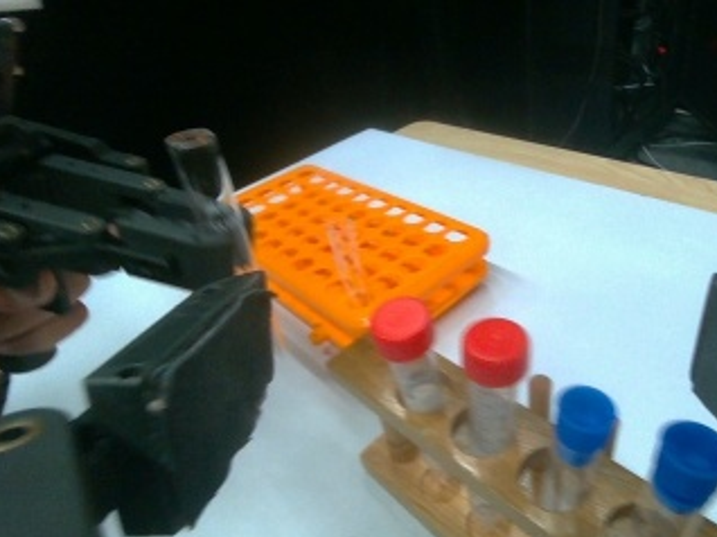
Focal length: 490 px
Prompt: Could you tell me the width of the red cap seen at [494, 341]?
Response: 0.018 meters.

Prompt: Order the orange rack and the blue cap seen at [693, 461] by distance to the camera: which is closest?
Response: The blue cap.

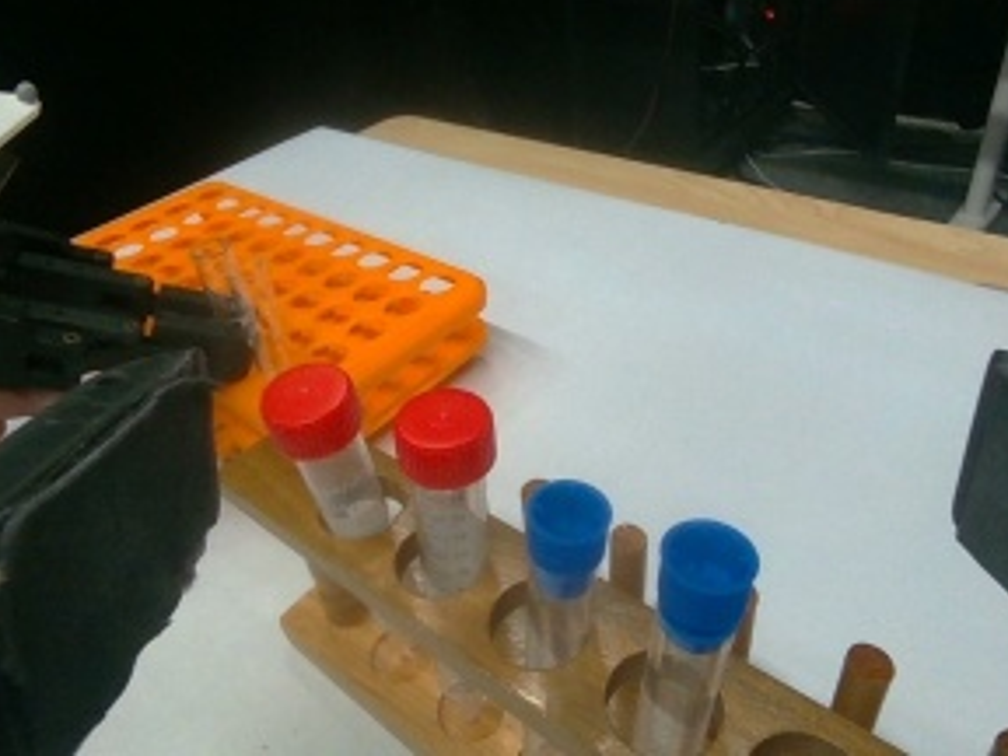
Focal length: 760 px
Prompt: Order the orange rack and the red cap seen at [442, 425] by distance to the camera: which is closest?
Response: The red cap.

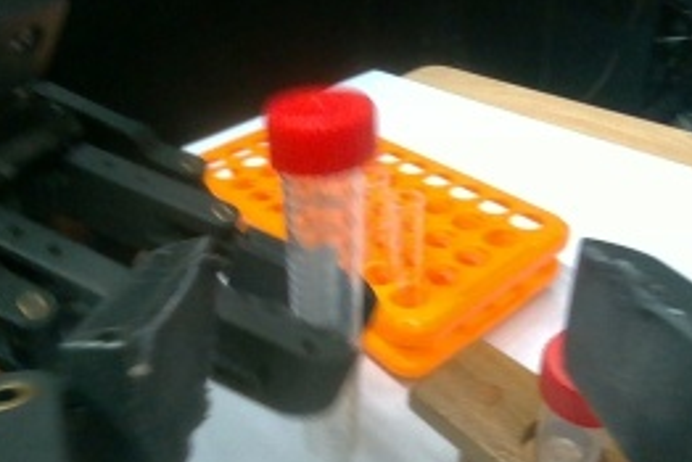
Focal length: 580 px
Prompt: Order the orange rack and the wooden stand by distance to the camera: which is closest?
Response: The wooden stand.

